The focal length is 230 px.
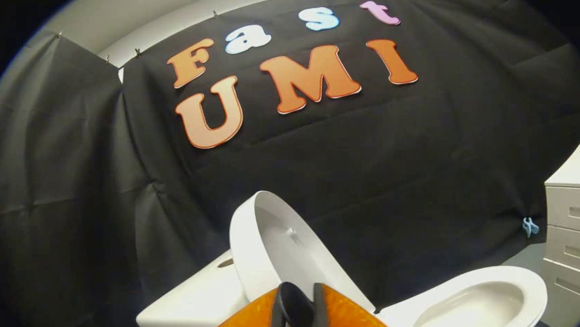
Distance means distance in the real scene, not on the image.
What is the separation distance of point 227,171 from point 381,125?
68.2 centimetres

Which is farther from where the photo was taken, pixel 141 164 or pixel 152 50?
pixel 152 50

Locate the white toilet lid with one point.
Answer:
[273,243]

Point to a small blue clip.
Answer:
(531, 226)

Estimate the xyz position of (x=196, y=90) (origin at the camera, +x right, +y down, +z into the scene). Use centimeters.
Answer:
(-45.5, -42.5, 100.7)

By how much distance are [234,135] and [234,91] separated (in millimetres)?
237

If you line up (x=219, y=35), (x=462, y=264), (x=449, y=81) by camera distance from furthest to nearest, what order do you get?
(x=219, y=35) > (x=449, y=81) > (x=462, y=264)

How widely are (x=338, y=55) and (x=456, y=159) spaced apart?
0.774m

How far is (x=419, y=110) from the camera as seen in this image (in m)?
0.899

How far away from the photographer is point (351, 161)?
2.874 ft

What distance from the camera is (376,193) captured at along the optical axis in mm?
850

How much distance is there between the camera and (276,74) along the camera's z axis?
3.146 ft

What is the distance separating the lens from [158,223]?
90.5cm

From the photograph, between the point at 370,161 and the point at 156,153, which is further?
the point at 156,153

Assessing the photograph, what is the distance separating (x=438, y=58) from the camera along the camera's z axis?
3.131 ft

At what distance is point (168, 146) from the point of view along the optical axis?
102.1cm

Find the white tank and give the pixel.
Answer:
(190, 305)

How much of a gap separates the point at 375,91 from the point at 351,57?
0.761ft

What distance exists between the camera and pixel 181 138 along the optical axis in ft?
3.281

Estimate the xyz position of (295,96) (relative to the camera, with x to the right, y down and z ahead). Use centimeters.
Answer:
(1.9, -32.7, 93.2)
